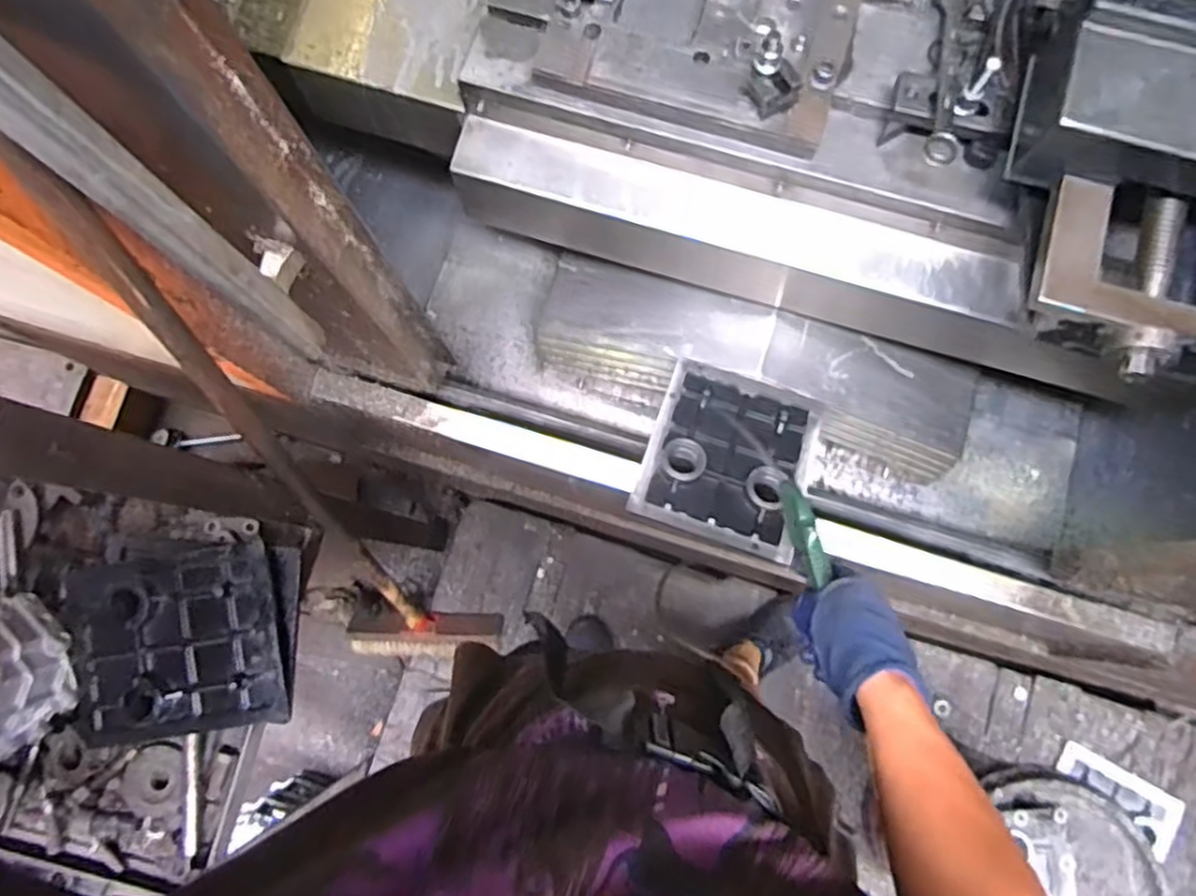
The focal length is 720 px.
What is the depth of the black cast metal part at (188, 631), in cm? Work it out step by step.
Edges: (72, 655), (278, 626)
Real size ~ 24.8 cm
Size in pixels = sqrt((278 - 72)**2 + (655 - 626)**2) = 208 px
Depth = focal length * real size / size in pixels = 720 * 24.8 / 208 = 85.8 cm
